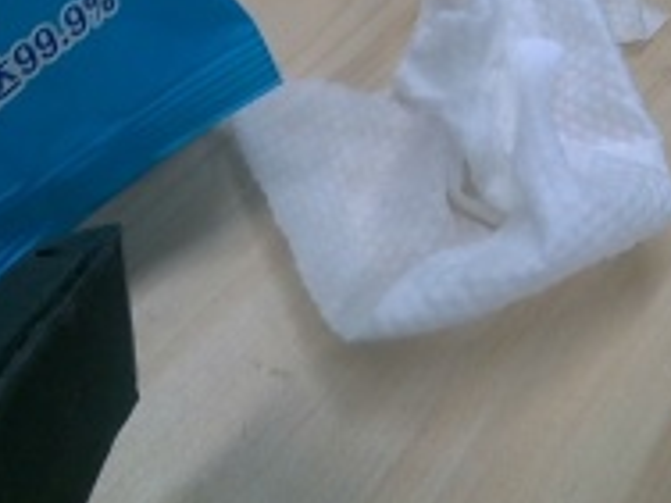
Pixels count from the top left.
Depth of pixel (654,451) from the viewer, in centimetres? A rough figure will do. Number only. 16
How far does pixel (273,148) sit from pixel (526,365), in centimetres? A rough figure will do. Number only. 7
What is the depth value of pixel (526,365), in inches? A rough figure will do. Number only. 6
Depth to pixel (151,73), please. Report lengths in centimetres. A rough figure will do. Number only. 13
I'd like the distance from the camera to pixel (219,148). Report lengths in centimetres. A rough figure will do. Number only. 18
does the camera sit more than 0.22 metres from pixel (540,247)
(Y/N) N.
